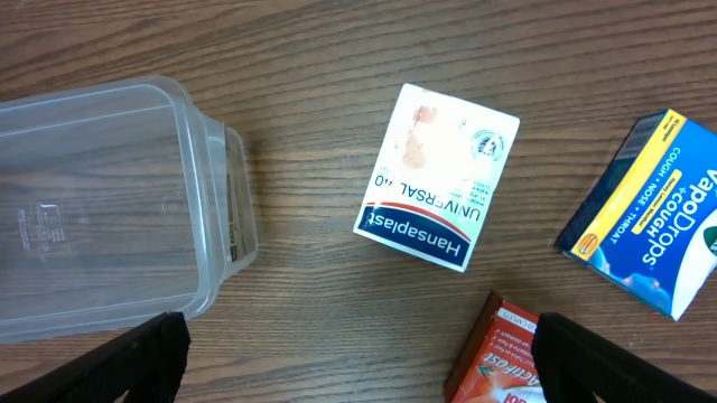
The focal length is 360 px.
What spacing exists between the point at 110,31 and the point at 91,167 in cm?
11.5

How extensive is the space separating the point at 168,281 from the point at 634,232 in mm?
346

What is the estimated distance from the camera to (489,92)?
0.270 m

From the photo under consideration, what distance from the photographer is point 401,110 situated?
0.244 metres

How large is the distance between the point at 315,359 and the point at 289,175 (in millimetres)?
149

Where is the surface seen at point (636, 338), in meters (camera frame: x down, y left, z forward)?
(0.101, -0.206, 0.263)

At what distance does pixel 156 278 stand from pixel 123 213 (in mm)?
61

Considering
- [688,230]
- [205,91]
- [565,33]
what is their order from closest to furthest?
[688,230] < [565,33] < [205,91]

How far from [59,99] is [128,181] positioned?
0.116 metres

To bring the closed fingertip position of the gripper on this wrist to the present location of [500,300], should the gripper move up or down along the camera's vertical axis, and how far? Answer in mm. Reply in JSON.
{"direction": "down", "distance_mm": 35}

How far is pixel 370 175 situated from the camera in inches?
11.06

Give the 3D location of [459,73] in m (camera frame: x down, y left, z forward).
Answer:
(-0.095, -0.078, 0.272)

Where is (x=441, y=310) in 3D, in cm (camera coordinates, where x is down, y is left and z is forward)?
(8.5, -6.6, 27.8)

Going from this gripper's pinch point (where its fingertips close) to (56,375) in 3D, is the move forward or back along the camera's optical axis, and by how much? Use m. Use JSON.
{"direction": "back", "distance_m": 0.033}

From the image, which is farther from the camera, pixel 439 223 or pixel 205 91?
pixel 205 91

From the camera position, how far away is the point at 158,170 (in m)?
0.299

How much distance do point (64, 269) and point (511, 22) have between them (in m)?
0.416

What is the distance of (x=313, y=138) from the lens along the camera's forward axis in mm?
285

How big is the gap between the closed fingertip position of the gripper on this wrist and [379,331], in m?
0.202

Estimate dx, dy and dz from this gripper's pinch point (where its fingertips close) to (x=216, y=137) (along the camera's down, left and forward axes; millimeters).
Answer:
(-74, 87, 133)

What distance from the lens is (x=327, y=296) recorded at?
287mm

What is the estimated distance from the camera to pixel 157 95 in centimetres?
20.4

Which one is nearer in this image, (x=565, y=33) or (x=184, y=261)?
(x=565, y=33)

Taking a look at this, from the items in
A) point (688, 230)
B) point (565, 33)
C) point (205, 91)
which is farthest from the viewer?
point (205, 91)

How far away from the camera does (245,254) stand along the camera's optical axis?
0.256m

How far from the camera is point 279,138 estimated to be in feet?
0.945

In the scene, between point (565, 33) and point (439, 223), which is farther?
point (565, 33)
